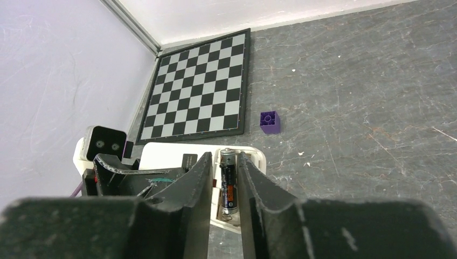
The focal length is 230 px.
How far does the dark battery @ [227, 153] lie from the point of view of this shot? Round it.
Answer: Approximately 15 cm.
